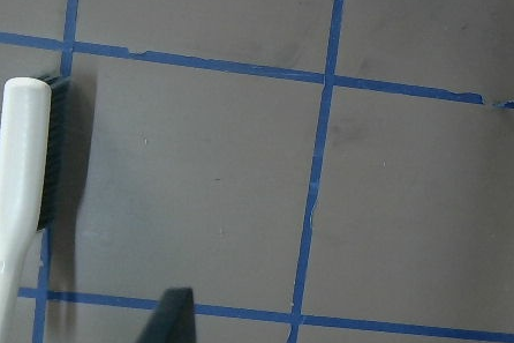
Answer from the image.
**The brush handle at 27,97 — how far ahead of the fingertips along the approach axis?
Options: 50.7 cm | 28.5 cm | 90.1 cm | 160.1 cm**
28.5 cm

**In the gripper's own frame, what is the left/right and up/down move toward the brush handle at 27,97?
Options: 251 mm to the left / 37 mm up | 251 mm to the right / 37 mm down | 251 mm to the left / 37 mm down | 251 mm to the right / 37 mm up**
251 mm to the left / 37 mm up

